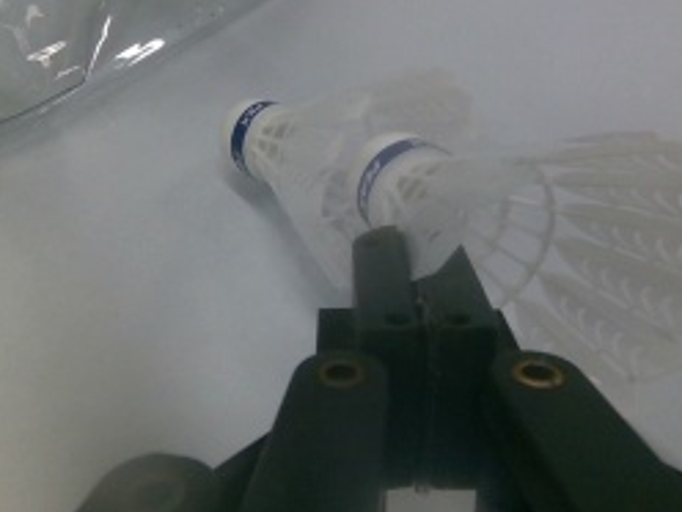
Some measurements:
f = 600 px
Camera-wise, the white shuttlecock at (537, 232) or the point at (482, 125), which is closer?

The white shuttlecock at (537, 232).

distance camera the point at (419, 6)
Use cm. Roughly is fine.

24cm.

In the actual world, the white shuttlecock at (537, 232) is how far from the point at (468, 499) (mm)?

65mm.

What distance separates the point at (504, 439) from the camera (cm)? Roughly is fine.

7cm.

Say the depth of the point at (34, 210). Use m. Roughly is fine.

0.21m.

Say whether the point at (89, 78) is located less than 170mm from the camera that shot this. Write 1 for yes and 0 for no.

0

